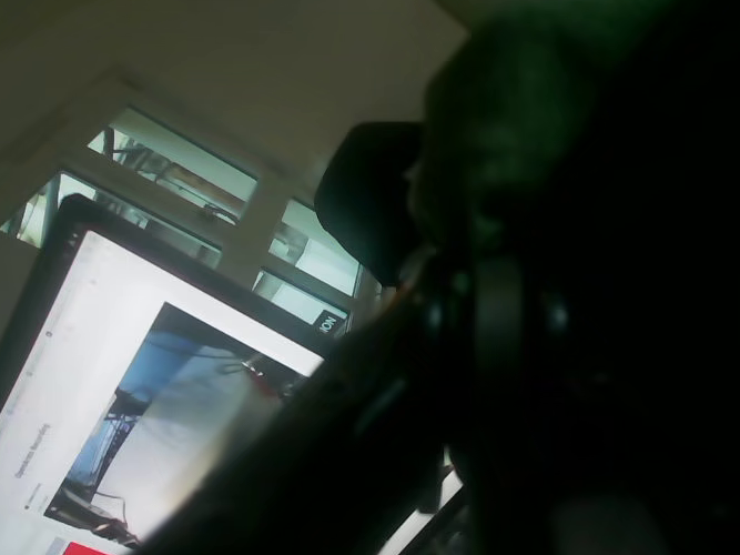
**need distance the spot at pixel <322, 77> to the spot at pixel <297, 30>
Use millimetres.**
About 234 millimetres.

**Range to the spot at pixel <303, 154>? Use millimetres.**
About 3299 millimetres.

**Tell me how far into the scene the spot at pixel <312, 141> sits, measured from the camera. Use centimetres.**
I'd estimate 330.0 centimetres.

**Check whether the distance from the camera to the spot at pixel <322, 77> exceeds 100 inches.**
yes

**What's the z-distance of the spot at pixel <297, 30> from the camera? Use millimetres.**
It's roughly 3166 millimetres from the lens.

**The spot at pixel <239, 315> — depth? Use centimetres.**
46.5 centimetres from the camera.

